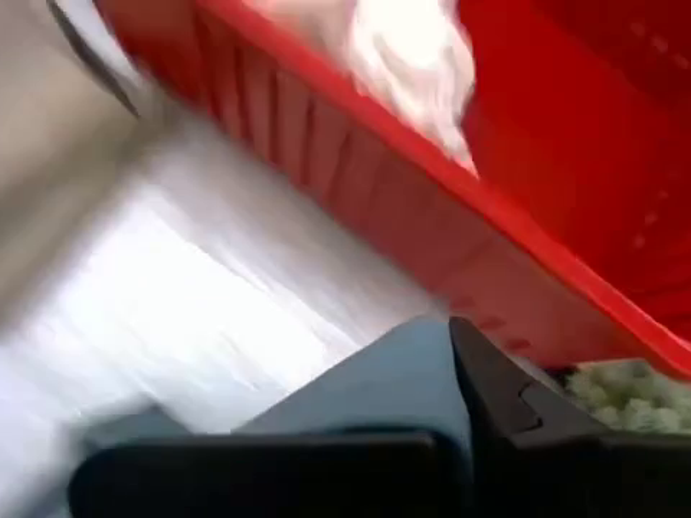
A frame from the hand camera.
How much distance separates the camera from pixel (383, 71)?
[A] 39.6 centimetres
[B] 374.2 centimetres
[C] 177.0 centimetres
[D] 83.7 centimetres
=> [A] 39.6 centimetres
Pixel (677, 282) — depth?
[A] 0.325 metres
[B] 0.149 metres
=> [A] 0.325 metres
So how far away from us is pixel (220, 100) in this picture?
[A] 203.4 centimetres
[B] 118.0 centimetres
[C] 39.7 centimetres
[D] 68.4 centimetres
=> [C] 39.7 centimetres
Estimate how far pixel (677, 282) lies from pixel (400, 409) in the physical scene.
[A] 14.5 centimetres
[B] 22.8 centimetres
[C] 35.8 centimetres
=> [C] 35.8 centimetres
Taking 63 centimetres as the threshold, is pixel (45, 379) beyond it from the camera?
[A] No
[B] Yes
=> [A] No
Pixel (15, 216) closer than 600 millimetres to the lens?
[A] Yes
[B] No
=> [A] Yes
